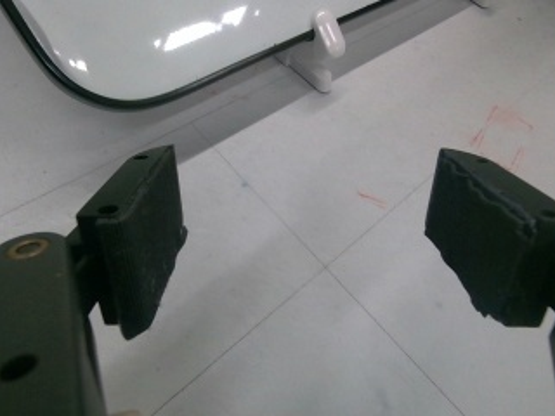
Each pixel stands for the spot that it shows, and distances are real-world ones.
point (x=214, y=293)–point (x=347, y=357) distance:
2.1 inches
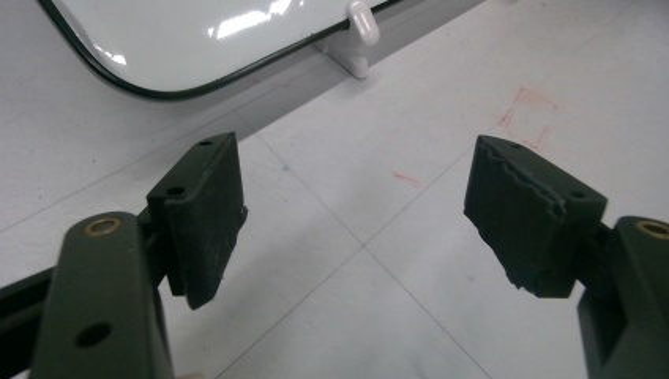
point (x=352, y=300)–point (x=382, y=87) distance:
4.8 inches
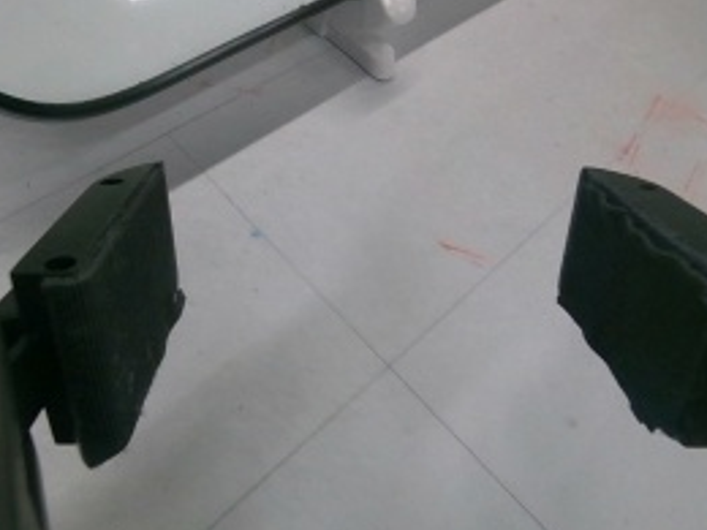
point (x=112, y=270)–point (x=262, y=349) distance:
2.7 inches
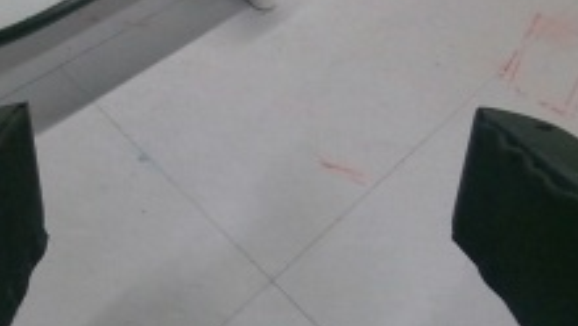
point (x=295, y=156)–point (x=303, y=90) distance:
1.0 inches
